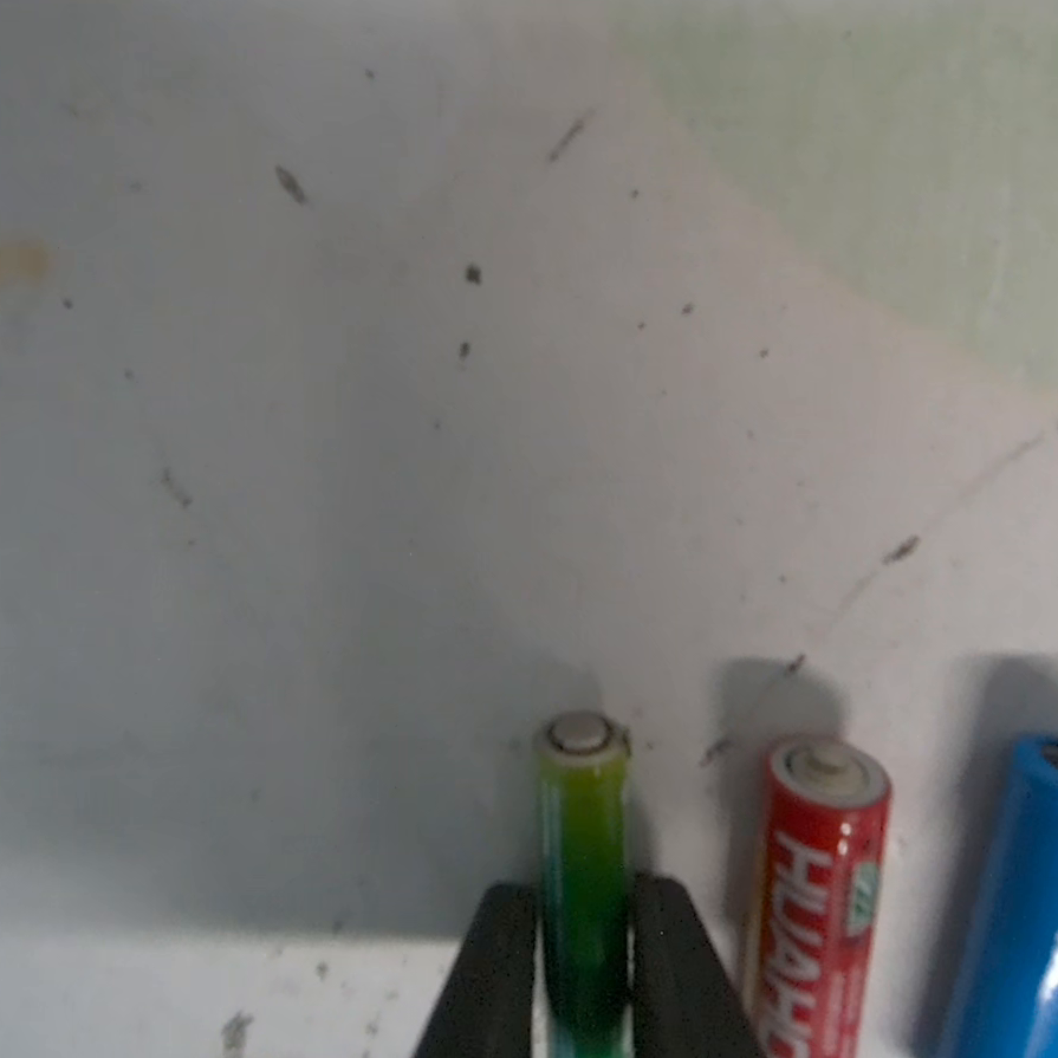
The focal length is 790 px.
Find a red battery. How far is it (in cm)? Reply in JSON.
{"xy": [815, 896], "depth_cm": 8.4}
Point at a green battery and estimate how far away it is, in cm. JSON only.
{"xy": [578, 748], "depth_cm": 8.6}
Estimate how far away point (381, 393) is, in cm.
8.4
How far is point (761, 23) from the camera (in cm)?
7.7
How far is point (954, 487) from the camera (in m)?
0.087
